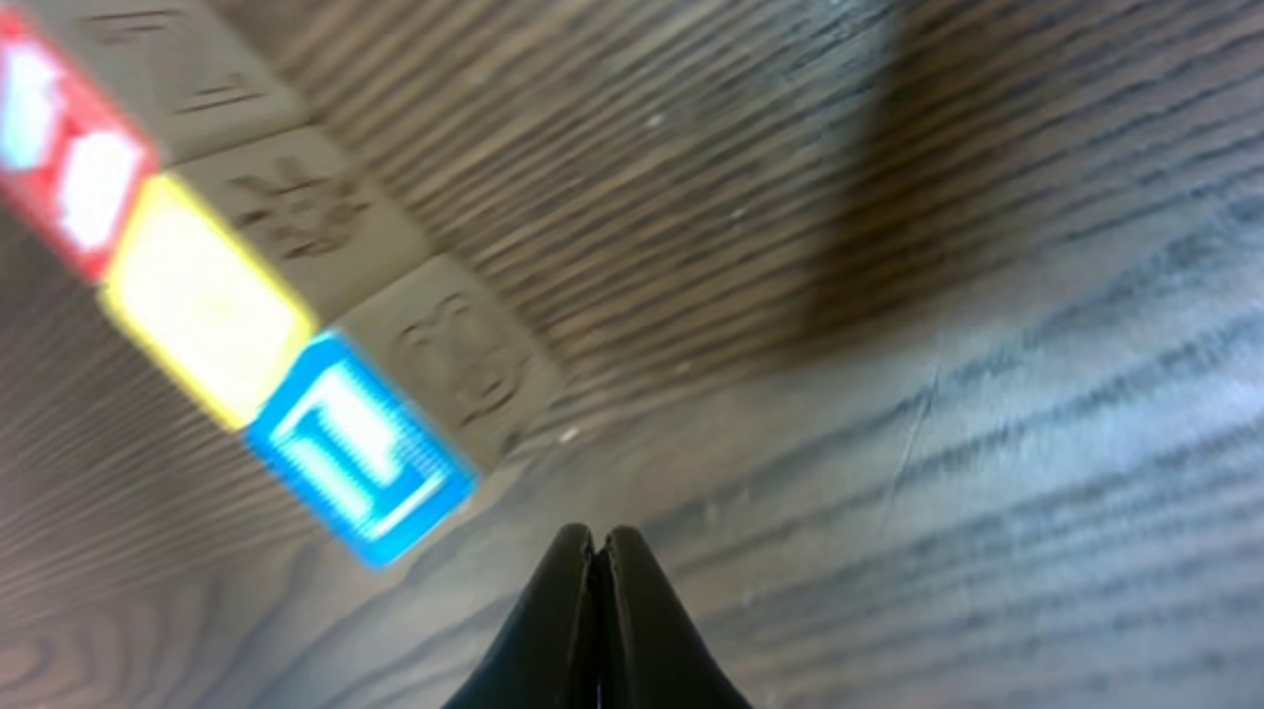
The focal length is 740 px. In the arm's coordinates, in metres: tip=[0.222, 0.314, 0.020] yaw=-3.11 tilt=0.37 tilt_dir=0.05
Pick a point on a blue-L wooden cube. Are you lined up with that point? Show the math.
Blue-L wooden cube: pixel (357, 450)
Spot straight below the gripper: (665, 434)
Error right in the picture ≈ -0.036 m
Error up in the picture ≈ 0.009 m (measured in the arm's xy plane; from this camera angle, the point appears below the landing spot)
Picture right, in the arm's axes = (cos(yaw), sin(yaw)) = (cos(-3.11), sin(-3.11)) = (-1.000, -0.032)
Picture up, in the arm's axes = (-sin(yaw), cos(yaw)) = (0.032, -1.000)
Move = error right × picture right + error up × picture up = -0.036 × (-1.000, -0.032) + 0.009 × (0.032, -1.000) = (0.036, -0.008) m
New position = tip + move = (0.222, 0.314) + (0.036, -0.008) = (0.258, 0.306) m
Distance to move = √(0.036² + (-0.008)²) = 0.037 m
Lined up (within 0.02 m)? 0.037 ≥ 0.02, so no
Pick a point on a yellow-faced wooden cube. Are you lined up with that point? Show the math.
Yellow-faced wooden cube: pixel (204, 299)
Spot straight below the gripper: (665, 434)
Error right in the picture ≈ -0.058 m
Error up in the picture ≈ 0.028 m
Picture right, in the arm's axes = (cos(yaw), sin(yaw)) = (cos(-3.11), sin(-3.11)) = (-1.000, -0.032)
Picture up, in the arm's axes = (-sin(yaw), cos(yaw)) = (0.032, -1.000)
Move = error right × picture right + error up × picture up = -0.058 × (-1.000, -0.032) + 0.028 × (0.032, -1.000) = (0.059, -0.026) m
New position = tip + move = (0.222, 0.314) + (0.059, -0.026) = (0.281, 0.288) m
Distance to move = √(0.059² + (-0.026)²) = 0.064 m
Lined up (within 0.02 m)? 0.064 ≥ 0.02, so no
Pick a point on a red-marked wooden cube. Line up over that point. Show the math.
Red-marked wooden cube: pixel (62, 135)
Spot straight below the gripper: (665, 434)
Error right in the picture ≈ -0.080 m
Error up in the picture ≈ 0.049 m
Picture right, in the arm's axes = (cos(yaw), sin(yaw)) = (cos(-3.11), sin(-3.11)) = (-1.000, -0.032)
Picture up, in the arm's axes = (-sin(yaw), cos(yaw)) = (0.032, -1.000)
Move = error right × picture right + error up × picture up = -0.080 × (-1.000, -0.032) + 0.049 × (0.032, -1.000) = (0.082, -0.046) m
New position = tip + move = (0.222, 0.314) + (0.082, -0.046) = (0.304, 0.268) m
Distance to move = √(0.082² + (-0.046)²) = 0.094 m
Lined up to begin with (within 0.02 m)? 0.094 ≥ 0.02, so no
